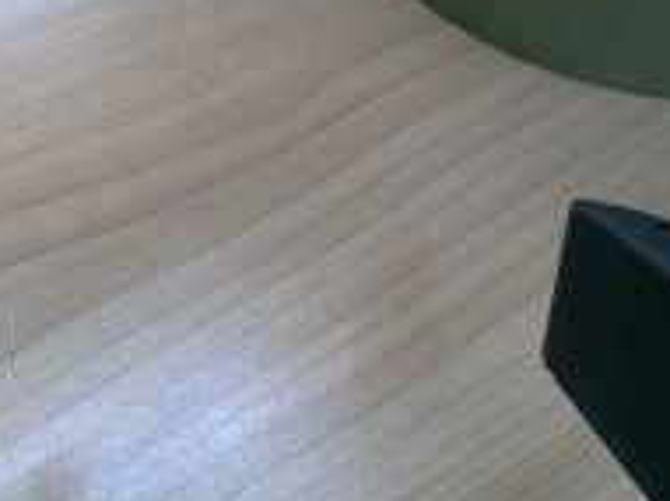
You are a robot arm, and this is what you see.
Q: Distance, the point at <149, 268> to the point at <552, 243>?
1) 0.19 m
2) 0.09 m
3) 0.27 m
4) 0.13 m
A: 2
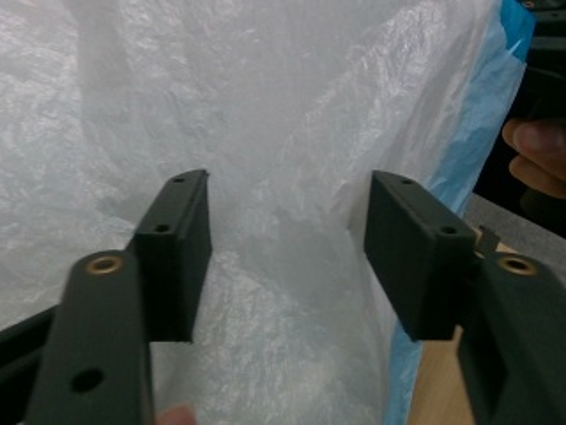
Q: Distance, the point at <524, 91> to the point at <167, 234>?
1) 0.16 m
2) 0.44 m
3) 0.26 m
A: 1
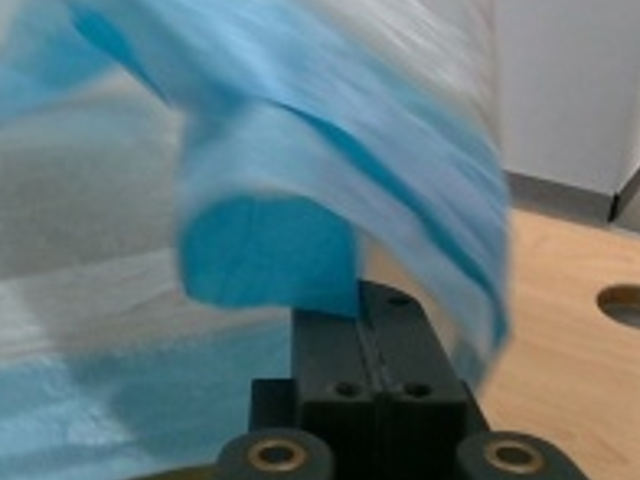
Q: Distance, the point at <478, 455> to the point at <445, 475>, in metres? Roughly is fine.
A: 0.01 m
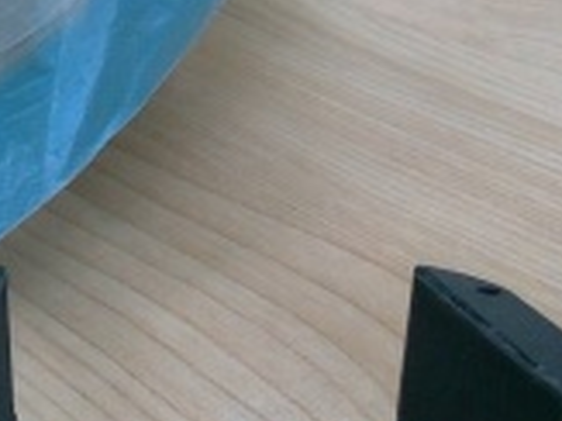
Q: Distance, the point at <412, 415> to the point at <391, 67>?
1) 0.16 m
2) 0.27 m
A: 1
